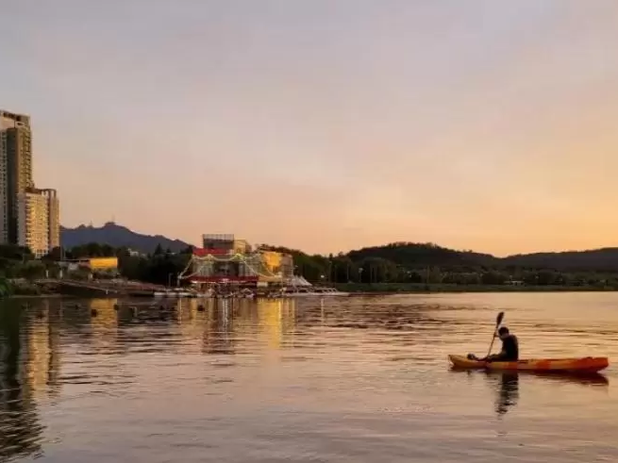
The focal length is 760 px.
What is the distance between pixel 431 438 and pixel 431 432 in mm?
706

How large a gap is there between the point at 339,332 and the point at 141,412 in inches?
1547

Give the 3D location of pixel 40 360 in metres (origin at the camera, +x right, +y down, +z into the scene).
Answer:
(-13.20, 6.40, 39.17)

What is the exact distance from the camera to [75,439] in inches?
783

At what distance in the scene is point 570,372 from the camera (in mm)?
31456

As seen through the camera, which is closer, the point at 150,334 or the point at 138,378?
the point at 138,378

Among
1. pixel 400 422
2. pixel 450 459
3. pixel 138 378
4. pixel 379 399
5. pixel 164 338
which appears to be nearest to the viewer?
pixel 450 459

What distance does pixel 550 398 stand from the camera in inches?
1024

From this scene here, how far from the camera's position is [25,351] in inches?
1766

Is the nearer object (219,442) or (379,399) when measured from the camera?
(219,442)

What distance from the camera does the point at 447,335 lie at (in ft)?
191

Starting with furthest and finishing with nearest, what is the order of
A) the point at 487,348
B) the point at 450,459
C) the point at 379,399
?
1. the point at 487,348
2. the point at 379,399
3. the point at 450,459

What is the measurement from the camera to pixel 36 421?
72.7 ft

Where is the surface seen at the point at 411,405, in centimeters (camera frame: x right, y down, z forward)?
(334, 564, 2454)

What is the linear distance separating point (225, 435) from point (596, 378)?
56.4ft

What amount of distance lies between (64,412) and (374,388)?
10.8 m

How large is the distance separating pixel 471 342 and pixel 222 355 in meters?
17.9

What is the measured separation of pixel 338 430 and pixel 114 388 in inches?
458

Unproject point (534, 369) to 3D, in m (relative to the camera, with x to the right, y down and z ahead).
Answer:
(9.60, 5.89, 31.73)

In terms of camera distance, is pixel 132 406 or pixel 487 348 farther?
pixel 487 348

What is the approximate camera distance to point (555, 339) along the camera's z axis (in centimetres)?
5392

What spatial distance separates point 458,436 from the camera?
65.0ft

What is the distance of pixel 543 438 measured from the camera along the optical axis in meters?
19.4
